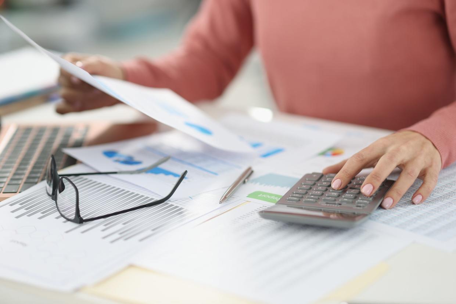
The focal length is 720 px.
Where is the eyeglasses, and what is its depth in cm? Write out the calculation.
Location: (72, 193)
Endpoints: (47, 193), (180, 183)
Span in pixels = √((180 - 47)² + (193 - 183)²) = 133 px
Actual span ≈ 14.8 cm
Distance = focal length × actual span / span in pixels = 720 × 14.8 / 133 = 80.1 cm
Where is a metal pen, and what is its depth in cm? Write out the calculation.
Location: (237, 183)
Endpoints: (219, 203), (251, 168)
Span in pixels = √((251 - 219)² + (203 - 168)²) = 47 px
Actual span ≈ 5.5 cm
Distance = focal length × actual span / span in pixels = 720 × 5.5 / 47 = 84.3 cm
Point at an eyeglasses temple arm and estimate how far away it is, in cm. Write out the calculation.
Location: (124, 172)
Endpoints: (60, 175), (170, 157)
Span in pixels = √((170 - 60)² + (175 - 157)²) = 111 px
Actual span ≈ 14.2 cm
Distance = focal length × actual span / span in pixels = 720 × 14.2 / 111 = 92.1 cm
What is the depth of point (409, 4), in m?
1.016
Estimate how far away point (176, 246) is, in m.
0.714
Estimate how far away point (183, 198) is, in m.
0.815
